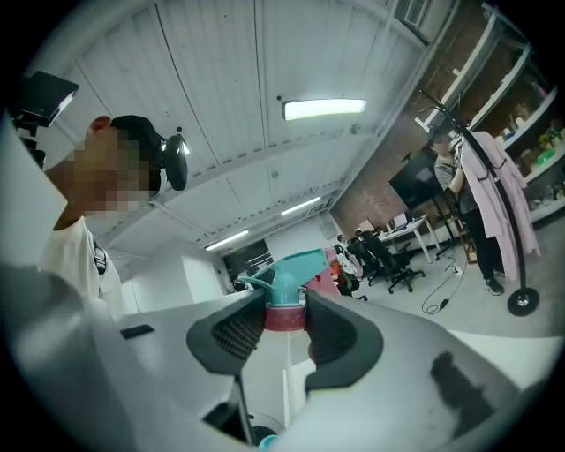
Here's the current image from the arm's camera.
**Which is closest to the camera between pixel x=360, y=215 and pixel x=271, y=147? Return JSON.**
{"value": "pixel x=271, y=147"}

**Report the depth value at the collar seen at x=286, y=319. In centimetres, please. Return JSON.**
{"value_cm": 9}

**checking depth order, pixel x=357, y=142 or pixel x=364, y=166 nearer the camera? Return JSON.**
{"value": "pixel x=357, y=142"}

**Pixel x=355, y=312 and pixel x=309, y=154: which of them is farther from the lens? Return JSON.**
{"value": "pixel x=309, y=154"}

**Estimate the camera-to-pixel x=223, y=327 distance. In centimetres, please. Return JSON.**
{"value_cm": 6}

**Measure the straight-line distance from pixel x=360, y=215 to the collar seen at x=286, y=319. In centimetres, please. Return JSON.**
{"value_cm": 468}

